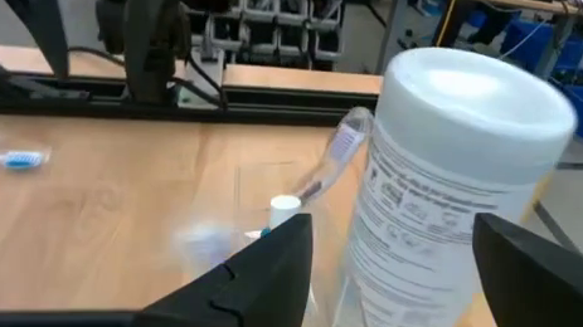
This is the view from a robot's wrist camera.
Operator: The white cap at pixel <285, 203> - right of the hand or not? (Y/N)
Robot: N.
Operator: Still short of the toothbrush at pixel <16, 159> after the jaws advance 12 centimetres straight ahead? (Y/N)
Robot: Y.
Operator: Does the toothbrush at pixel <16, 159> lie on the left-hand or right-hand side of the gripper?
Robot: Left.
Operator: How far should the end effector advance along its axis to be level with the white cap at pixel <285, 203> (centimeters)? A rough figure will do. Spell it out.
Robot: Sixteen centimetres.
